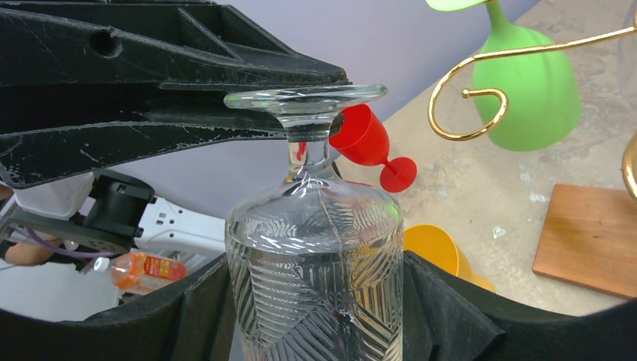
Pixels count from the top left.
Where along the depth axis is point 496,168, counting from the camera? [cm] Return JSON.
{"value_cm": 50.0}
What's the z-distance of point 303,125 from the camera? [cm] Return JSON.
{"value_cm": 11.0}
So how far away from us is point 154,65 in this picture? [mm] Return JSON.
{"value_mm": 113}
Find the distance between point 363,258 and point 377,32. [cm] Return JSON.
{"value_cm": 58.8}
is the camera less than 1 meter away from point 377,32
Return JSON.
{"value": true}
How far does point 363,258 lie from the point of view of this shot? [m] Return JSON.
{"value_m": 0.099}
